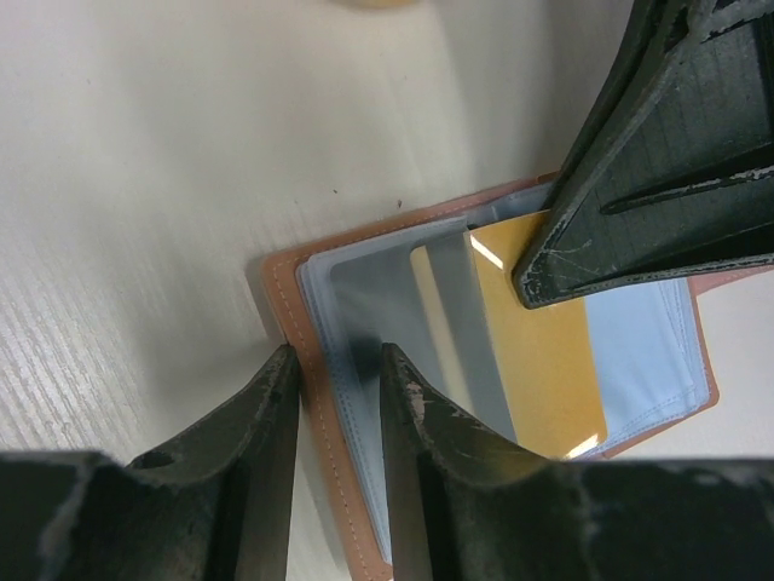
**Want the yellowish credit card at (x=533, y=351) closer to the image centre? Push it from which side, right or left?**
right

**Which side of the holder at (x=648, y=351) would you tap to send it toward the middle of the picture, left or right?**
right

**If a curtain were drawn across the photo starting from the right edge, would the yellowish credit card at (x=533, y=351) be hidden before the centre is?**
yes

